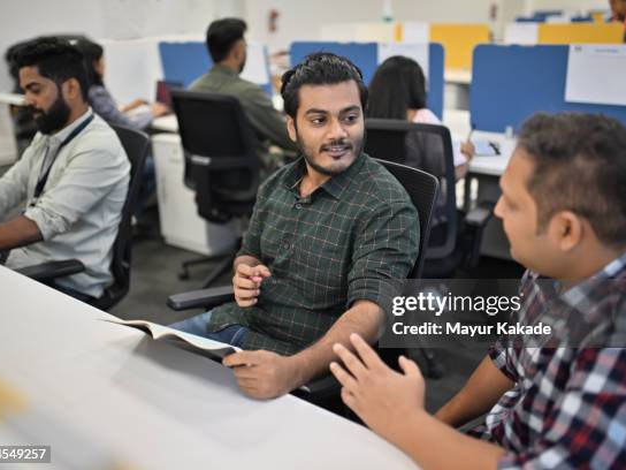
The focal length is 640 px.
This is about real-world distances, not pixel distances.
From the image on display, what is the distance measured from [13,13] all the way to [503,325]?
17.0 ft

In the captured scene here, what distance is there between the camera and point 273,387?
3.24 ft

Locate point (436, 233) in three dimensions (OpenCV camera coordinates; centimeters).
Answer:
(43, -1, 220)

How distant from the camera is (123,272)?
6.33ft

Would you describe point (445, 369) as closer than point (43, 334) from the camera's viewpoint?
No

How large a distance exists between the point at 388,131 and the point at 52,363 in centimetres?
127

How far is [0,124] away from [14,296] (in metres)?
4.37

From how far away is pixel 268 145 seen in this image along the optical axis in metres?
3.08

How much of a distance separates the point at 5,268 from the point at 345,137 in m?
0.87

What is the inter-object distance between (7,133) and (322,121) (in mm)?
4592

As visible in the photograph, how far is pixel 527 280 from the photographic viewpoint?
97 cm

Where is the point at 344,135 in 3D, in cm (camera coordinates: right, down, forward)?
(7, -21, 136)

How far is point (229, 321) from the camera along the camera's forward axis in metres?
1.47

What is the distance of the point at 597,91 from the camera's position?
8.94 feet

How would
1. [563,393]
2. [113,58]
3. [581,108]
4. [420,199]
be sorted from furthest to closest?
[113,58], [581,108], [420,199], [563,393]

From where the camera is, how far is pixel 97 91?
3033mm

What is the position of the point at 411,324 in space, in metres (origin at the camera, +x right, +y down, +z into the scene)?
(0.20, 0.18, 1.27)

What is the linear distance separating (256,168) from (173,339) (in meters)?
1.80

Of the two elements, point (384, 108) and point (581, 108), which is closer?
point (384, 108)

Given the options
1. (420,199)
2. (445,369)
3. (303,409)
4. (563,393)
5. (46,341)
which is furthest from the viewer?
(445,369)

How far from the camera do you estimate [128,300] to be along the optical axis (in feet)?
9.70

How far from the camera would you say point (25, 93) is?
194 centimetres

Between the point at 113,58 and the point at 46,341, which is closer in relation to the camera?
the point at 46,341
